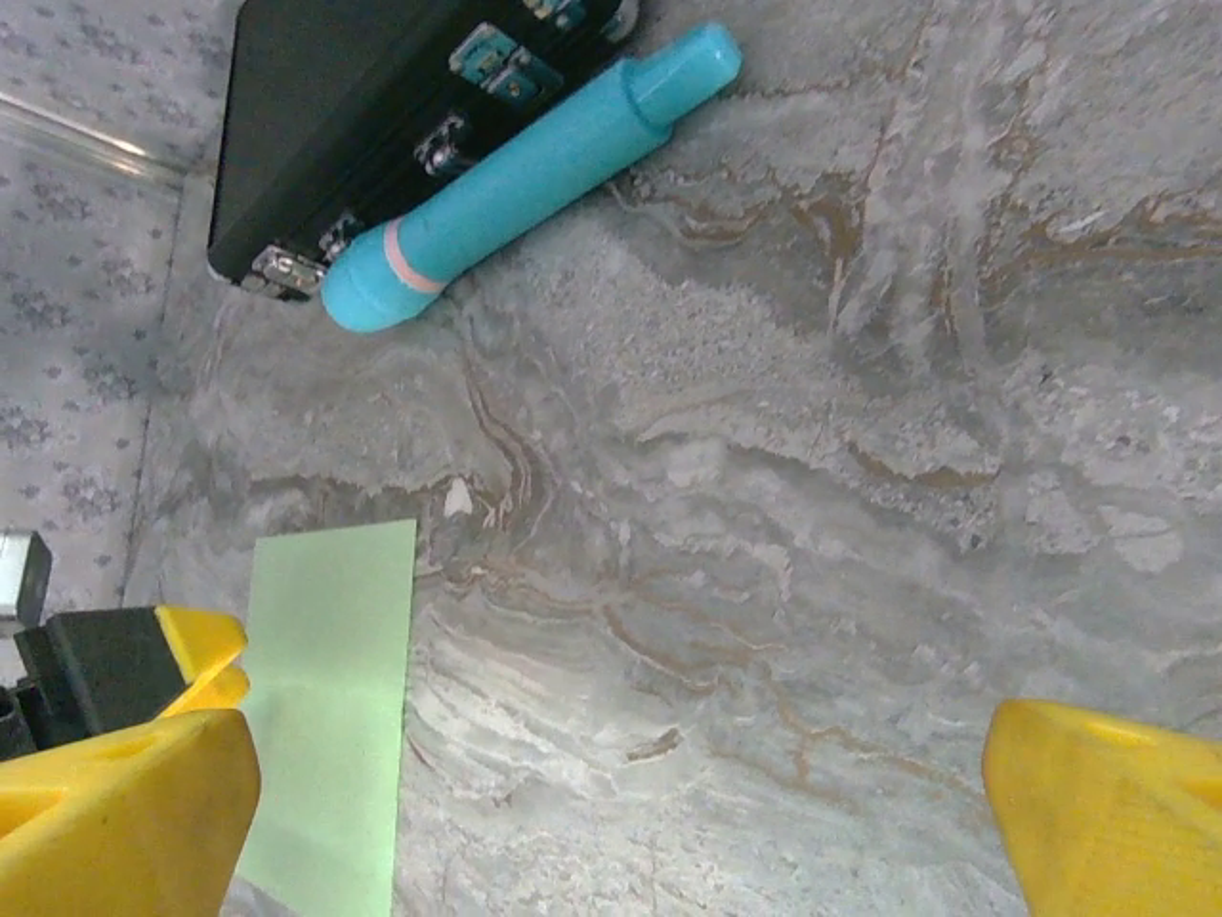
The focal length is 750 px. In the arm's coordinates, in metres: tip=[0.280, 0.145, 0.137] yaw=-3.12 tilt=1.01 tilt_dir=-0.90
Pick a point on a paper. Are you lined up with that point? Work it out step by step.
Paper: pixel (329, 619)
Where the gripper would land if lowered straight down: (976, 711)
Error right in the picture ≈ -0.328 m
Error up in the picture ≈ 0.046 m
Picture right, in the arm's axes = (cos(yaw), sin(yaw)) = (cos(-3.12), sin(-3.12)) = (-1.000, -0.022)
Picture up, in the arm's axes = (-sin(yaw), cos(yaw)) = (0.022, -1.000)
Move = error right × picture right + error up × picture up = -0.328 × (-1.000, -0.022) + 0.046 × (0.022, -1.000) = (0.329, -0.039) m
Target = tip + move = (0.280, 0.145) + (0.329, -0.039) = (0.609, 0.106) m
Distance to move = √(0.329² + (-0.039)²) = 0.331 m
Lined up (within 0.02 m)? 0.331 ≥ 0.02, so no
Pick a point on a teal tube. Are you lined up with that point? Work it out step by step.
Teal tube: pixel (613, 123)
Where the gripper would land if lowered straight down: (976, 711)
Error right in the picture ≈ -0.080 m
Error up in the picture ≈ 0.199 m
Picture right, in the arm's axes = (cos(yaw), sin(yaw)) = (cos(-3.12), sin(-3.12)) = (-1.000, -0.022)
Picture up, in the arm's axes = (-sin(yaw), cos(yaw)) = (0.022, -1.000)
Move = error right × picture right + error up × picture up = -0.080 × (-1.000, -0.022) + 0.199 × (0.022, -1.000) = (0.084, -0.197) m
Target = tip + move = (0.280, 0.145) + (0.084, -0.197) = (0.364, -0.052) m
Distance to move = √(0.084² + (-0.197)²) = 0.214 m
Lined up (within 0.02 m)? 0.214 ≥ 0.02, so no
